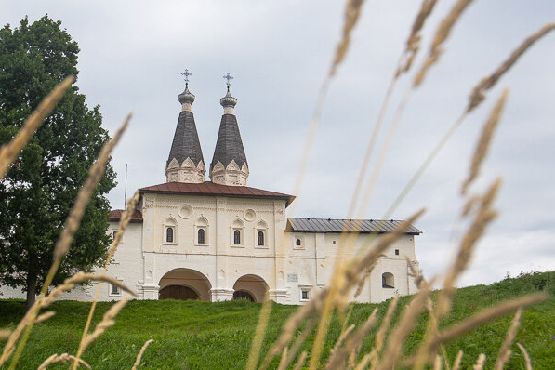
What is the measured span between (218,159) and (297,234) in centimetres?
822

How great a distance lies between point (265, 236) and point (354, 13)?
36.6m

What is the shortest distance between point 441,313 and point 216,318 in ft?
69.1

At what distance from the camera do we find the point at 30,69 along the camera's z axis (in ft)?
60.0

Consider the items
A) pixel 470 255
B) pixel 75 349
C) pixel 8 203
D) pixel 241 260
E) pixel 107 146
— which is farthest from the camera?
pixel 241 260

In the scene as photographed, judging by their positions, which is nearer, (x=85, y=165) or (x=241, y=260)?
(x=85, y=165)

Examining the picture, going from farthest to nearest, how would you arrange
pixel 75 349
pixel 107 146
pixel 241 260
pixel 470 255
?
pixel 241 260 → pixel 75 349 → pixel 107 146 → pixel 470 255

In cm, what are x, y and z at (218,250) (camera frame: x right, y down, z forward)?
(-362, 394, 3594)

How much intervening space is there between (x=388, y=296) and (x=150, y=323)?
803 inches

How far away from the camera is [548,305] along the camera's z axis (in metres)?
11.6

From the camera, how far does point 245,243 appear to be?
122ft

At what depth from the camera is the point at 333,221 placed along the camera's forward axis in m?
43.8

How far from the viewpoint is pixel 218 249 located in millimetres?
35973

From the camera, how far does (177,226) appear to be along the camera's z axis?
35924 millimetres

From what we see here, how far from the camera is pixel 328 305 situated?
0.90m

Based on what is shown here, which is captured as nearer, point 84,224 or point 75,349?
point 75,349

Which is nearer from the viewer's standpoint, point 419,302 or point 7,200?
point 419,302

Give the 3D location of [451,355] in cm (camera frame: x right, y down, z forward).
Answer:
(222, 222, 801)

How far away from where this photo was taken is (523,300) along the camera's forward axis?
0.82 metres

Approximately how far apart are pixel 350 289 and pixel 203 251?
117ft

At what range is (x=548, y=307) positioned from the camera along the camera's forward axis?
1133cm

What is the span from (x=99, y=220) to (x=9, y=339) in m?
18.4

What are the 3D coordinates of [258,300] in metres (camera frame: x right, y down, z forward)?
(-1.12, 6.67, 34.48)
